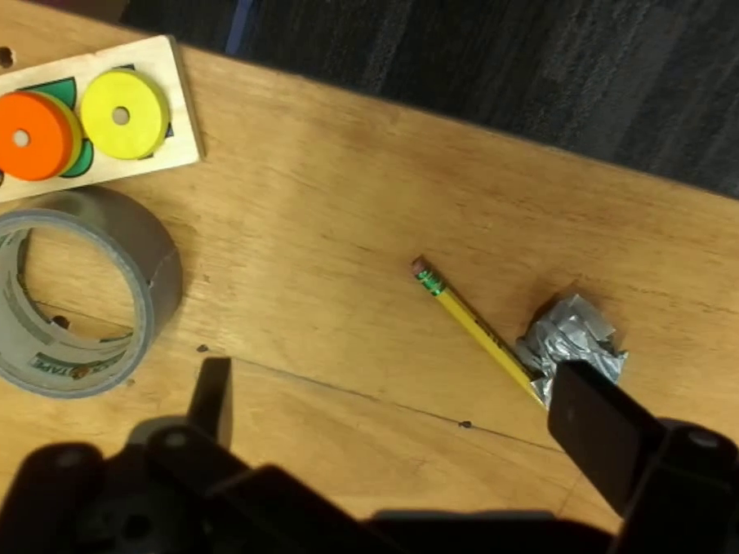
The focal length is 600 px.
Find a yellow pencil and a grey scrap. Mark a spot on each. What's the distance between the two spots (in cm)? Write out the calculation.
Yellow pencil: pixel (429, 278), depth ~ 27.9 cm
Grey scrap: pixel (570, 333), depth ~ 26.9 cm
Difference in the image plane ~ 6.6 cm
Depth difference = 27.9 - 26.9 = 1.0 cm
Straight-line distance = sqrt(difference in the image plane**2 + depth difference**2) = sqrt(6.6**2 + 1.0**2) = 6.7 cm
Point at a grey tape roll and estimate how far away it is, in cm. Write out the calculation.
Pixel: (66, 365)
Edge pixels: (1, 375), (125, 196)
Apparent size = sqrt((125 - 1)**2 + (375 - 196)**2) = 218 px
Physical size ~ 10.0 cm
Depth = focal length * physical size / apparent size = 600 * 10.0 / 218 = 27.5 cm
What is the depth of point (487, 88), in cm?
124.2
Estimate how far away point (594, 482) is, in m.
0.138
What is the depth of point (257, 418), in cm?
33.0
